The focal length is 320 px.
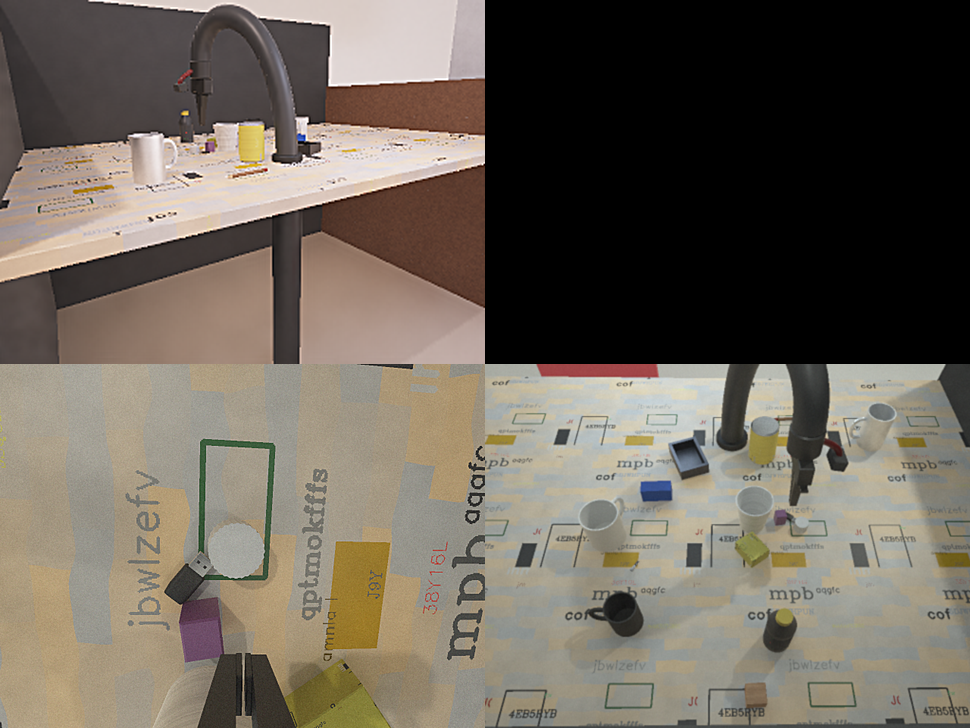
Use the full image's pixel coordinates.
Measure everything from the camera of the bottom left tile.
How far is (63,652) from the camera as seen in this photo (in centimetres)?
20.9

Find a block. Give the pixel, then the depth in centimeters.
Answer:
(201, 629), 17.9 centimeters

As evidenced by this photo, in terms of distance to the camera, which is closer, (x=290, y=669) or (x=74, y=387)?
(x=74, y=387)

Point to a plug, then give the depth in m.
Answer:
(188,579), 0.200 m

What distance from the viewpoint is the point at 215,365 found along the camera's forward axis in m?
0.187

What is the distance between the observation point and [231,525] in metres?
0.180

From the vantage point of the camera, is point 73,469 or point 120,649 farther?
point 120,649

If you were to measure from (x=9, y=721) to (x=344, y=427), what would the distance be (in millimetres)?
296

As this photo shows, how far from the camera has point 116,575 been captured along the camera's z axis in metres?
0.203

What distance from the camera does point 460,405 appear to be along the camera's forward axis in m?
0.208

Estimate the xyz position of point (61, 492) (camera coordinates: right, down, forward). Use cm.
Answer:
(-10.9, -3.2, 19.0)

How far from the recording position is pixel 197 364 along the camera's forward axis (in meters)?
0.185

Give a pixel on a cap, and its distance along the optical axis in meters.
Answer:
[235, 548], 0.183 meters

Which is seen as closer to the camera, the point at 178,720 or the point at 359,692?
the point at 178,720

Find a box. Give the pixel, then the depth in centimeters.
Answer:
(334,702), 20.3 centimeters

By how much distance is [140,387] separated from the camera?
0.605 ft

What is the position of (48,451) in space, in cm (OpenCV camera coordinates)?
(-11.4, -5.6, 18.5)

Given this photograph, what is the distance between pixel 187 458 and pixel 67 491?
75mm

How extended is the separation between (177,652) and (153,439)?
140 millimetres

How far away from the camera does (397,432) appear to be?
0.206m

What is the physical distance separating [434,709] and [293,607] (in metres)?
0.149
